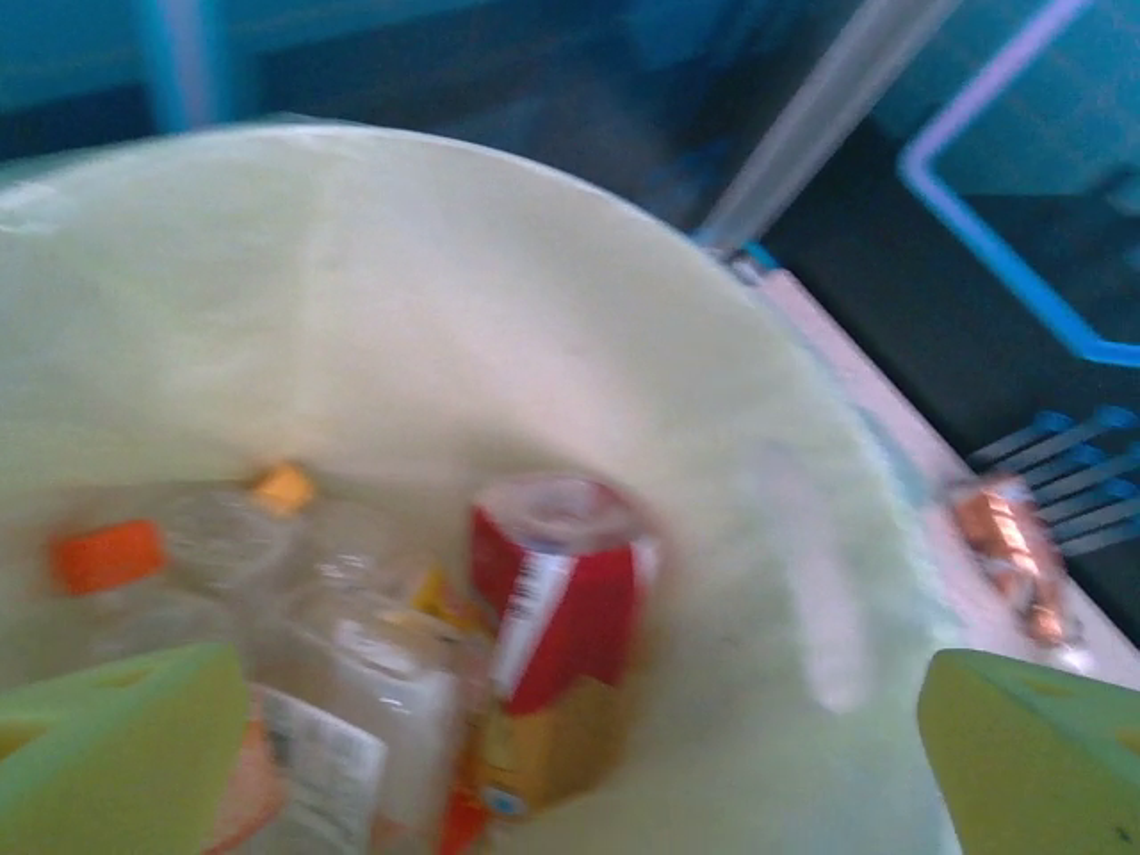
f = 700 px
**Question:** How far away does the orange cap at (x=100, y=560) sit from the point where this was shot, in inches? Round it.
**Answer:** 9 inches

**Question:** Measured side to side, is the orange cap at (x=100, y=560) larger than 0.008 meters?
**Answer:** yes

